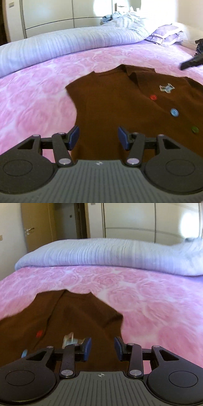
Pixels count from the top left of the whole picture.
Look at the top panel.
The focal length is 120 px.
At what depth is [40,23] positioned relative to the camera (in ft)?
3.929

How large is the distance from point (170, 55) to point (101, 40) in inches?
18.71

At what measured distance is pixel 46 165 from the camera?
54 mm

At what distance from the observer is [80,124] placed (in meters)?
0.224

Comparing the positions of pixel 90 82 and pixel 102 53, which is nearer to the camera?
pixel 90 82

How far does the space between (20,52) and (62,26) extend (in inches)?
49.75

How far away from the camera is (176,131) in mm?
186

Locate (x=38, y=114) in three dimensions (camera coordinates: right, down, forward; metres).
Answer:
(-0.155, 0.033, 0.256)

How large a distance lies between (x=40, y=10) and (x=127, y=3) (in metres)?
1.420

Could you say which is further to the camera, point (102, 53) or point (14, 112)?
point (102, 53)

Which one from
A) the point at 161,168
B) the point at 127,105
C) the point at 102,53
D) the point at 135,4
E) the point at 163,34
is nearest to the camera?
the point at 161,168

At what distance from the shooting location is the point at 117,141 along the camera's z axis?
185 millimetres

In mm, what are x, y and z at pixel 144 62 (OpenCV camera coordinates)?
(208, -188, 510)

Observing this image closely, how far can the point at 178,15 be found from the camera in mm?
924

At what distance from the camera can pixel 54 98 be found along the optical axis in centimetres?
30.5

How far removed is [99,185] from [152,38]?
3.586ft

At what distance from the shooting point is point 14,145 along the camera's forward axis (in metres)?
0.179
